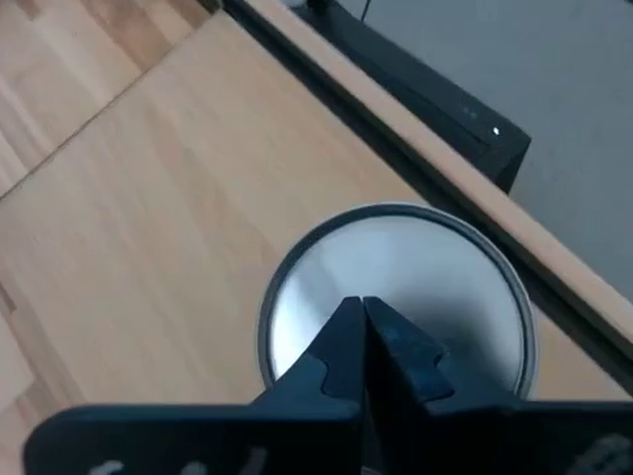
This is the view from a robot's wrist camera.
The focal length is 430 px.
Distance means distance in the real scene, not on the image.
### What is the distance between pixel 497,81 and pixel 293,388, measured point to point? Roughly is fine.
~130 cm.

### Taking depth into account, what's the distance between pixel 205,401 and pixel 338,326? Roughly is fine.
~15 cm.

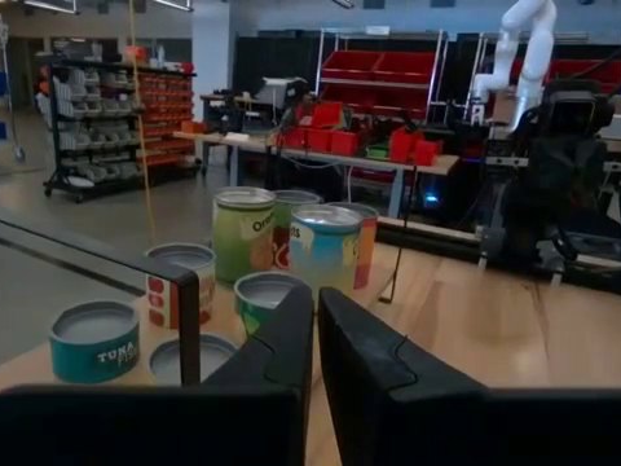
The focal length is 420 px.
### What is the distance between pixel 302,22 and pixel 471,363, measured point to point? Roughly is fine.
~524 cm.

### Taking depth into account, what's the distance between pixel 379,342 and pixel 261,269? Roughly is fine.
~38 cm.

